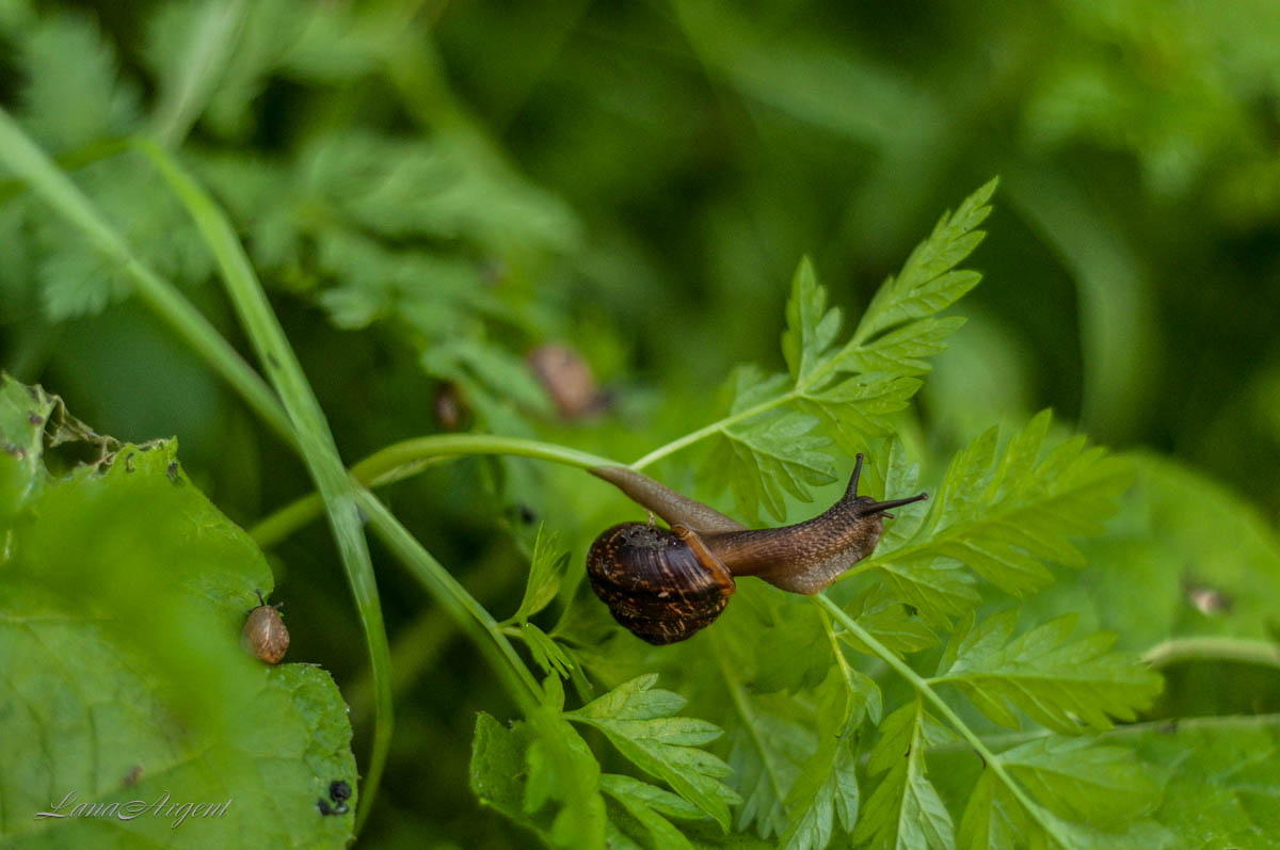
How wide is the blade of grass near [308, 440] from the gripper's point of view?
about 0.5 cm
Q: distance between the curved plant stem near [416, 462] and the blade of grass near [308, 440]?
about 1.5 cm
